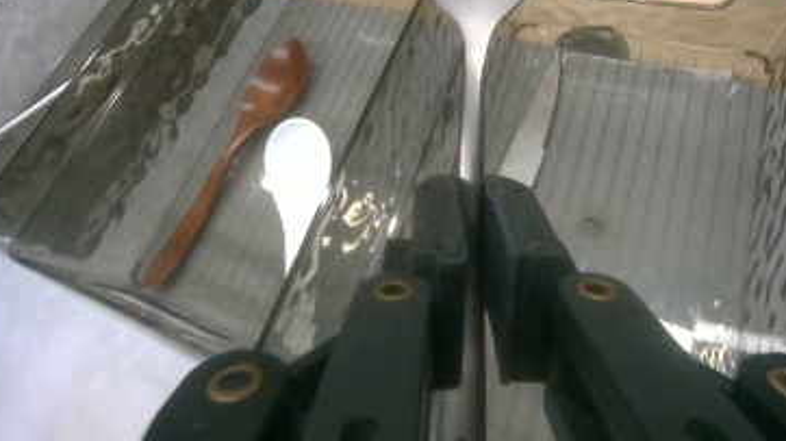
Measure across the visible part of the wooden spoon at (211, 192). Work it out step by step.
Physical size: about 17.8 cm
Edge pixels: (154, 288), (301, 44)
Size in the image = sqrt((301 - 154)^2 + (288 - 44)^2) = 285 px
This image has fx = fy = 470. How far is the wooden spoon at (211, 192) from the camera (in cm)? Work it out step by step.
Distance = focal length * physical size / size in the image = 470 * 17.8 / 285 = 29.4 cm
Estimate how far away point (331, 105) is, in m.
0.317
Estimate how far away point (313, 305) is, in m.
0.216
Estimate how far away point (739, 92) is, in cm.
26.4
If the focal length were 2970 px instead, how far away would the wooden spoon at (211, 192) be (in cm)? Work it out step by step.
Distance = focal length * physical size / size in the image = 2970 * 17.8 / 285 = 185.5 cm
